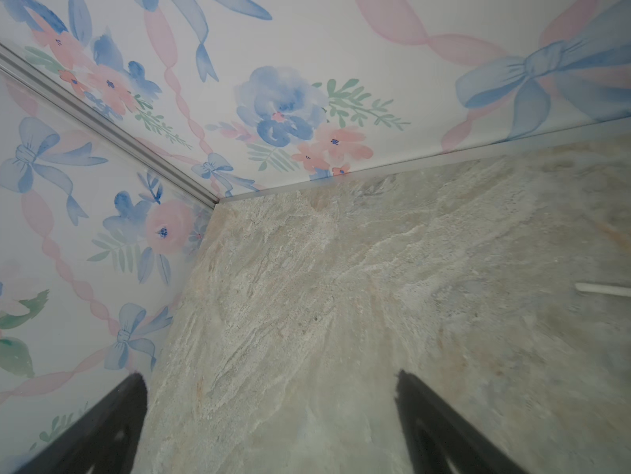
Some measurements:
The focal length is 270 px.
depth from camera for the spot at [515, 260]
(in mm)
Its depth is about 305 mm.
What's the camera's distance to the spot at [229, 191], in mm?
694 mm from the camera.
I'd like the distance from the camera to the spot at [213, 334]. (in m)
Depth: 0.502 m.
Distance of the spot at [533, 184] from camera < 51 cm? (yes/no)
yes
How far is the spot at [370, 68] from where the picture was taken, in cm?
Looks like 33.0 cm.
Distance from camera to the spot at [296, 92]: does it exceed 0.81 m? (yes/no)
no
